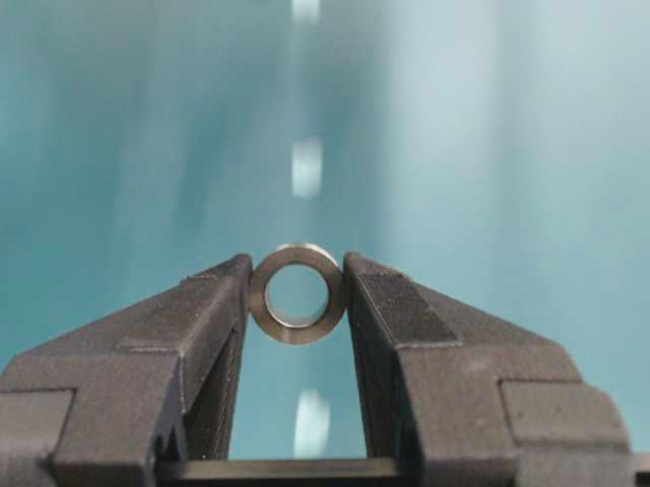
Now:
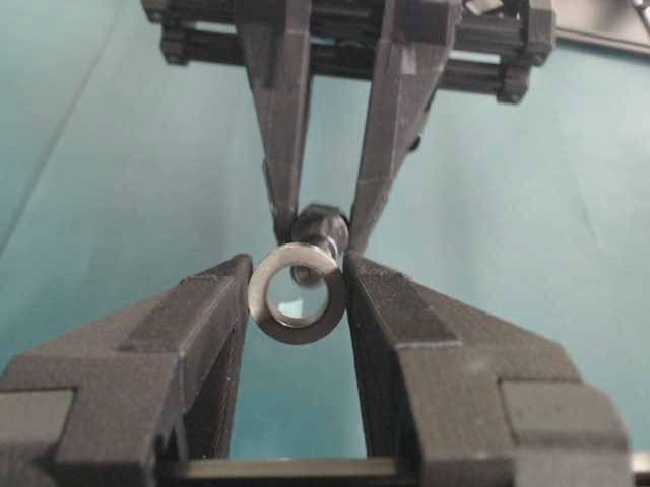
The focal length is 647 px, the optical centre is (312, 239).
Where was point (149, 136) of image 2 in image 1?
out of view
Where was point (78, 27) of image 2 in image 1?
out of view
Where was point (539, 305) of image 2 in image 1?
[597, 16]
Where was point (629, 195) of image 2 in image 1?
out of view
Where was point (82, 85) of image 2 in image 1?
out of view
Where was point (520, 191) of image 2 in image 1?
out of view
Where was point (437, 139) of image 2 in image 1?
out of view
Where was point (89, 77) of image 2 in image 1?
out of view
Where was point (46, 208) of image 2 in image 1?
out of view
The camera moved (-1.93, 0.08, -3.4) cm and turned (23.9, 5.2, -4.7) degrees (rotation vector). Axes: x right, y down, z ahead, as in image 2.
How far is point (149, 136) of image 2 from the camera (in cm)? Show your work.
Same point in image 1: out of view, so can't triangulate
Depth by eye: about 39.3 cm
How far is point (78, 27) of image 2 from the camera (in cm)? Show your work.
Same point in image 1: out of view, so can't triangulate
Depth by eye: about 45.8 cm
